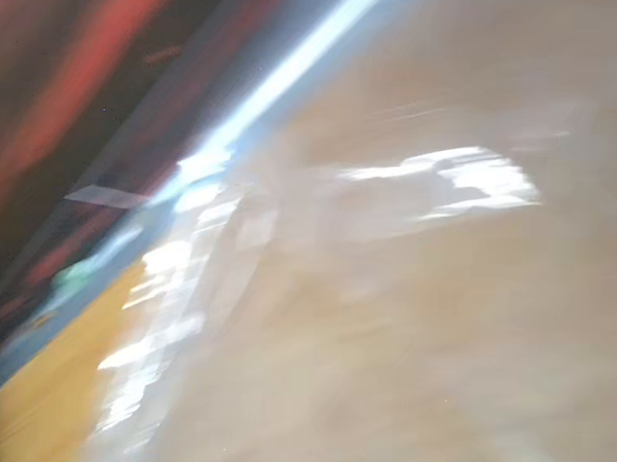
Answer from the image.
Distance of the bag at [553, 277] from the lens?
About 206 millimeters

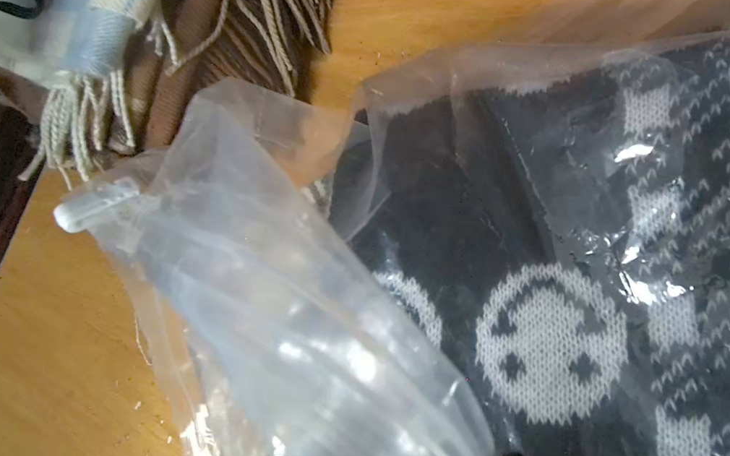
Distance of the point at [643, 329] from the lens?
About 162 millimeters

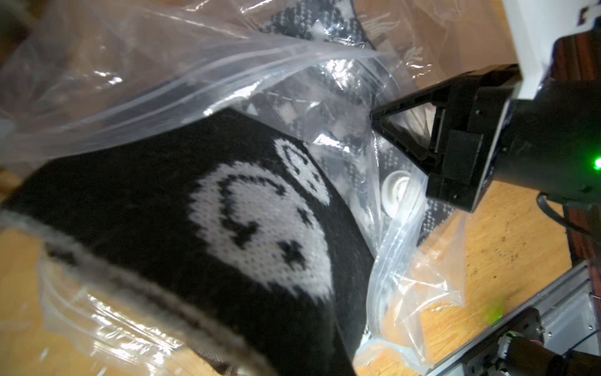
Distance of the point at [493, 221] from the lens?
About 380 millimeters

